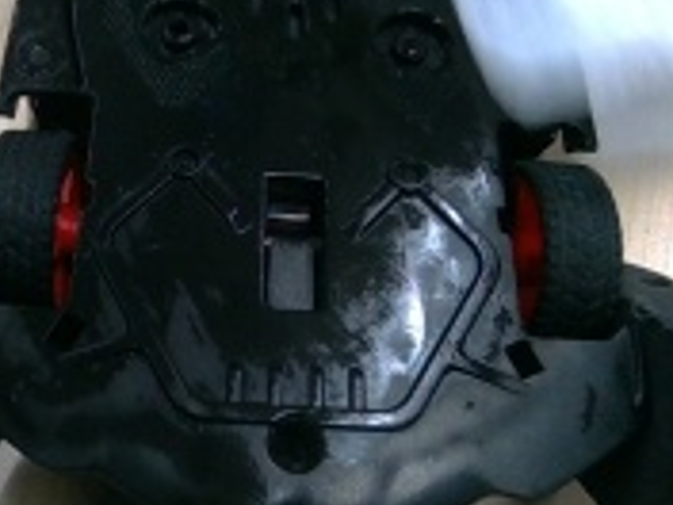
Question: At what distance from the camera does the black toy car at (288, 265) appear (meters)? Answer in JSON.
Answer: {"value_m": 0.077}

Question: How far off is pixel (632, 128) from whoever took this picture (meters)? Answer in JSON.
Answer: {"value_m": 0.126}

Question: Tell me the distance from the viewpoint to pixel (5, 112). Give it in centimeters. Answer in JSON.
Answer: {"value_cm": 8.1}

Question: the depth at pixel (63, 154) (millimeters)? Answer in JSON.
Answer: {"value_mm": 76}

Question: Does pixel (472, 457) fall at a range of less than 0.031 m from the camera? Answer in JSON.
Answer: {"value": false}

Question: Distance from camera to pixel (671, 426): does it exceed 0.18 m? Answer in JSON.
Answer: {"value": false}

